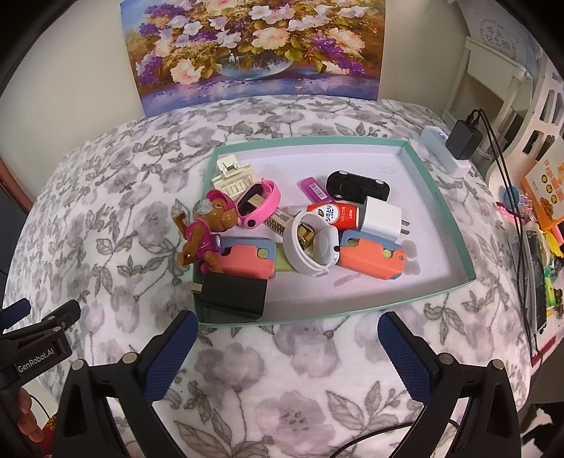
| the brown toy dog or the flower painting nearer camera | the brown toy dog |
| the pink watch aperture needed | 5.7 cm |
